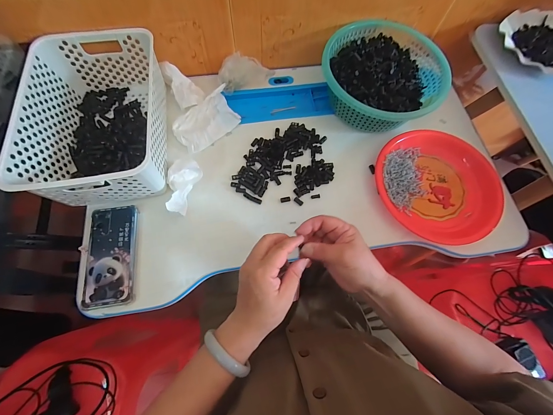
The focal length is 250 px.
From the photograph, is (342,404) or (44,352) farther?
(44,352)

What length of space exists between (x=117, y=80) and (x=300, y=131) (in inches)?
16.62

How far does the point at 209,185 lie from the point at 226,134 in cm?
12.7

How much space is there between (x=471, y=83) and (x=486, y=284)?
5.358 ft

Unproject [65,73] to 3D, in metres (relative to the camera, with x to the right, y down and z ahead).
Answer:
(-0.429, -0.271, 0.503)

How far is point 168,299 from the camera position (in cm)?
39.8

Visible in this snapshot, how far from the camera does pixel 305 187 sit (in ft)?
1.557

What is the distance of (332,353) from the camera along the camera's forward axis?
311 mm

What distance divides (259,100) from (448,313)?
69.2cm

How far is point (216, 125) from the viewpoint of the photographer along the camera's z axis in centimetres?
52.0

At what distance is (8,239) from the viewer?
1.433ft

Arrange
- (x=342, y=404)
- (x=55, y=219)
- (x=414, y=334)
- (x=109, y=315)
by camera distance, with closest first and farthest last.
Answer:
(x=342, y=404)
(x=414, y=334)
(x=109, y=315)
(x=55, y=219)

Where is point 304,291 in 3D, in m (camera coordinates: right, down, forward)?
(0.058, 0.176, 0.516)

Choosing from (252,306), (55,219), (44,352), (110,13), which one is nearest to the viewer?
(252,306)

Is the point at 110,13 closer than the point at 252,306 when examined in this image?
No

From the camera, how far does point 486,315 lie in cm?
60.0

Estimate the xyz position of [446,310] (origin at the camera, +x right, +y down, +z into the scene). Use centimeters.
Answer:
(41.6, 25.2, 60.6)

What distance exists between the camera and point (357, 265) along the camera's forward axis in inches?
12.22

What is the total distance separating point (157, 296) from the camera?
1.304ft

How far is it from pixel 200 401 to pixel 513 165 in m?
2.093

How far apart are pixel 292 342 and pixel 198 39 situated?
597mm

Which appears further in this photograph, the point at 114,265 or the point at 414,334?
the point at 114,265

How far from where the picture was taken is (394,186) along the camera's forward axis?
47.5 cm
